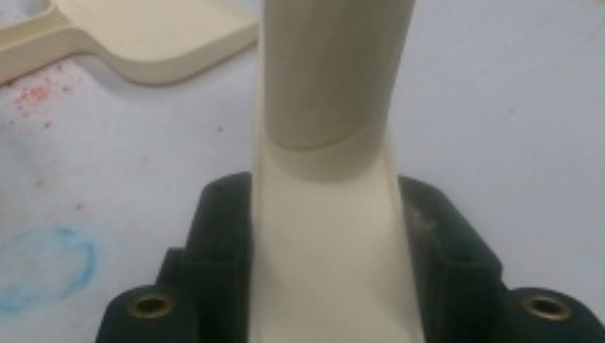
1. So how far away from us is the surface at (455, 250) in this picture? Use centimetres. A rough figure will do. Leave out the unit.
8
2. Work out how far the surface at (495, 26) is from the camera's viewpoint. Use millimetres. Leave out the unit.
373
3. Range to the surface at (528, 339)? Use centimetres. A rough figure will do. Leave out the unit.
7
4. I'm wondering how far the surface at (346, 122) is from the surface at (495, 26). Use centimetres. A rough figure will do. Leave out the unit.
31
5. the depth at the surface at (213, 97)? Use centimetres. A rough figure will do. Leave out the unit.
32
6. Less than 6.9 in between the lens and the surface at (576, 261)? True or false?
false
